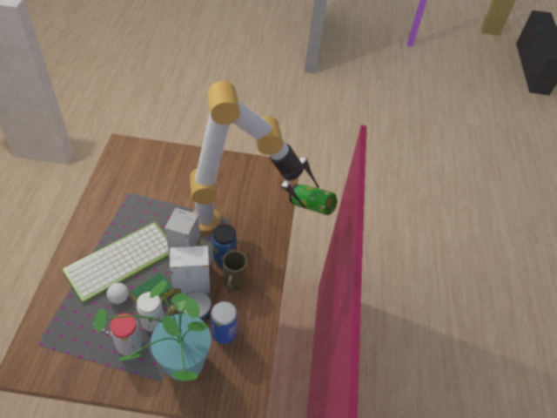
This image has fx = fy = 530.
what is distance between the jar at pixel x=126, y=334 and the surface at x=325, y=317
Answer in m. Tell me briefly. About 0.85 meters, straight-line.
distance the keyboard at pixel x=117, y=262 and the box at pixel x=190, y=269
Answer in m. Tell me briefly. It comes to 0.27 meters.
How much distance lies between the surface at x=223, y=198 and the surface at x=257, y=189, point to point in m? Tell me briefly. 0.12 meters
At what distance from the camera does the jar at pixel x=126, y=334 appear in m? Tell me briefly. Around 1.30 meters.
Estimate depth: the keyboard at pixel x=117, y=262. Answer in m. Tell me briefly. Its depth is about 1.54 meters.
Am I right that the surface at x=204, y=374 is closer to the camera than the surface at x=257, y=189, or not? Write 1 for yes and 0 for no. 1
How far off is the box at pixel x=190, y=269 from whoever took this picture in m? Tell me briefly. Roughly 1.40 meters.
